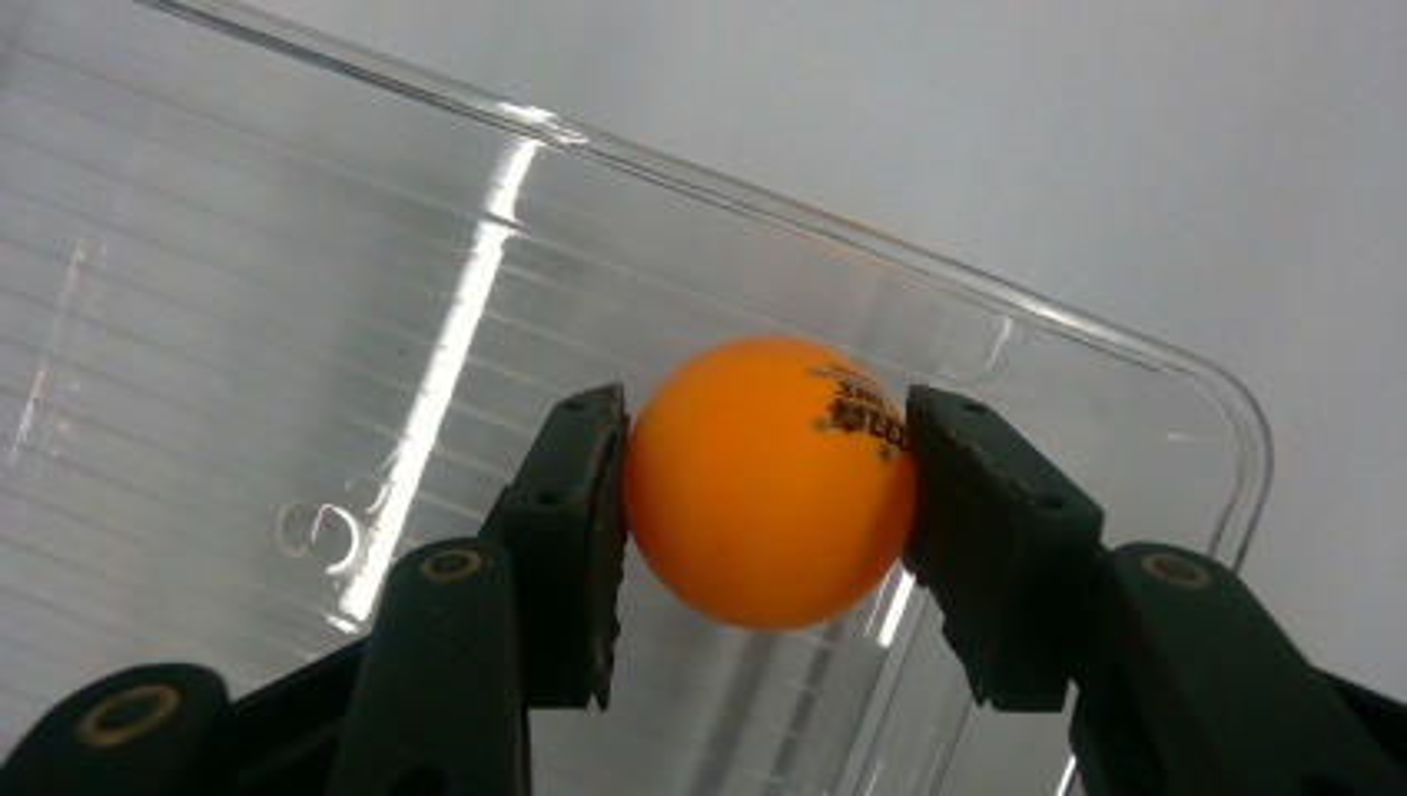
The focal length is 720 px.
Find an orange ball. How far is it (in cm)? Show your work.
Position in the image: (768, 465)
Edge pixels: (625, 484), (914, 484)
Size in the image = 914 - 625 = 289 px
Real size ~ 3.3 cm
Distance = focal length * real size / size in the image = 720 * 3.3 / 289 = 8.2 cm
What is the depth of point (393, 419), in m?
0.159
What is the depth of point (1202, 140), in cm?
15.2
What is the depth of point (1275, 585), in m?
0.154
